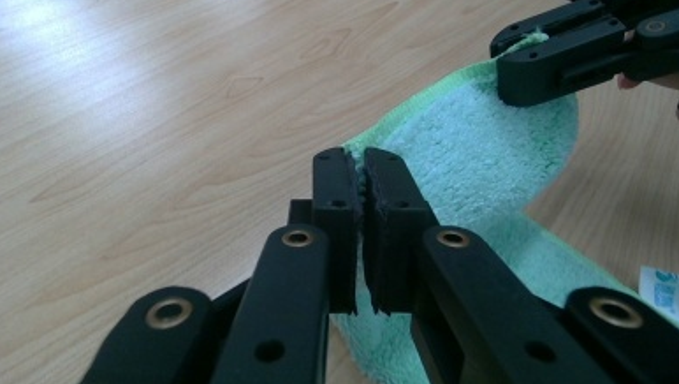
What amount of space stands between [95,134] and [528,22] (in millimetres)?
236

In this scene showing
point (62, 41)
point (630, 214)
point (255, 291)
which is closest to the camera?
point (255, 291)

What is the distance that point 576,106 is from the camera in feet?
0.516

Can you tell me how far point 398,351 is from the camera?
0.161m

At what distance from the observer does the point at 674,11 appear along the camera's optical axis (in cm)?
13.1

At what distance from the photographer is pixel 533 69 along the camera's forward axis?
0.137 meters

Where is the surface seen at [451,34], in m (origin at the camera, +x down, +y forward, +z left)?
(-0.138, 0.334, -0.098)

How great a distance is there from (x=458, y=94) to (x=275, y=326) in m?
0.110

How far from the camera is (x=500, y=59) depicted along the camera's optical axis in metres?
0.141

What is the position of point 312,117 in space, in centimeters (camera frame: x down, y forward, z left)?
(-5.0, 25.3, 1.8)

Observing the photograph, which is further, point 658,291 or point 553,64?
point 658,291

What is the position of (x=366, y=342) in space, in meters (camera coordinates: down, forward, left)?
(0.063, 0.162, -0.011)

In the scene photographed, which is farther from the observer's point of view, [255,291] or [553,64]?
[553,64]

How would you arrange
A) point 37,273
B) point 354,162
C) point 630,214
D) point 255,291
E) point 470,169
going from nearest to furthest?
point 255,291, point 354,162, point 470,169, point 37,273, point 630,214

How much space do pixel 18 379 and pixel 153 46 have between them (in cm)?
22.6

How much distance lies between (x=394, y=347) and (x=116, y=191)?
16.3 cm

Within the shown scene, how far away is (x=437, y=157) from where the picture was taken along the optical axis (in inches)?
4.91

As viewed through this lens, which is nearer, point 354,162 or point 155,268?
point 354,162

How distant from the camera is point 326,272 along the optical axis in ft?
0.219

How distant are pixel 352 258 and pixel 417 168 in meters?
0.047

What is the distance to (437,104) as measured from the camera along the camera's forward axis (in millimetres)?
130

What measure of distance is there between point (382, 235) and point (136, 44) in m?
0.281

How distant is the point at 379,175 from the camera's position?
9.3 centimetres
